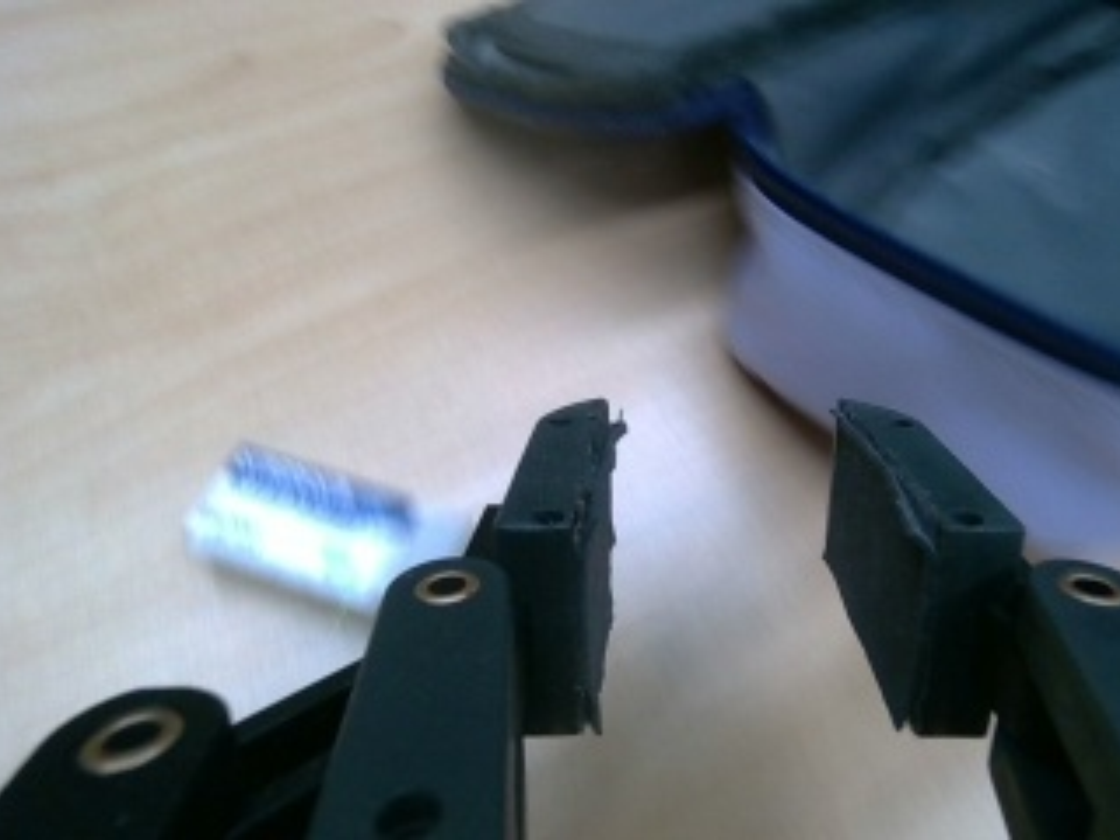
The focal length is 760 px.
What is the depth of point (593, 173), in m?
0.19
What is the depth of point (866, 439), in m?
0.09
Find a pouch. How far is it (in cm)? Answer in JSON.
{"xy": [1027, 194], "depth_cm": 18.2}
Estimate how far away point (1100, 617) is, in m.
0.06
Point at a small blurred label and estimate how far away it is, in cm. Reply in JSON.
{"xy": [306, 523], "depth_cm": 12.1}
